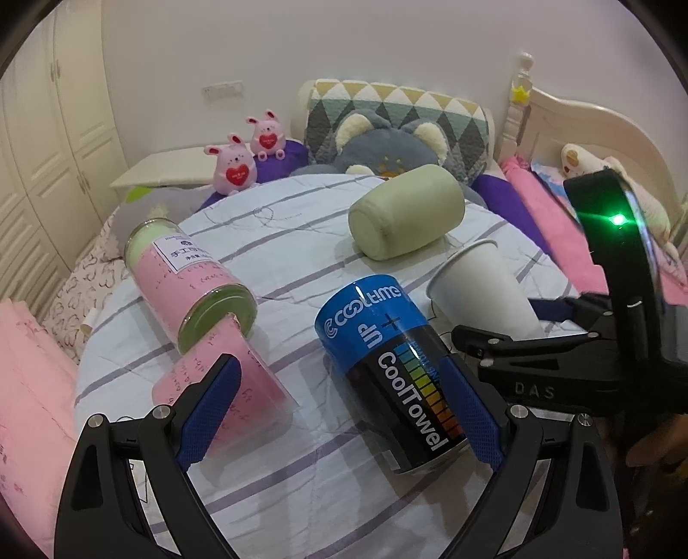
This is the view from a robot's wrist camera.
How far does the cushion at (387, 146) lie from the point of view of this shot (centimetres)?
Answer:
Depth: 70.9 centimetres.
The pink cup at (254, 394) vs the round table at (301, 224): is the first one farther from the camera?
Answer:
Nope
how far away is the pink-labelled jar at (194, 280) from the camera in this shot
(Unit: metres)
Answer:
0.146 metres from the camera.
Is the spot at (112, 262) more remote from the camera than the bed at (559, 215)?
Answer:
Yep
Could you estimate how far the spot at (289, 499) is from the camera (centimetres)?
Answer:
I'd estimate 11.6 centimetres.
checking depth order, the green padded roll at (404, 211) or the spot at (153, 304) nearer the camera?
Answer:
Going with the spot at (153, 304).
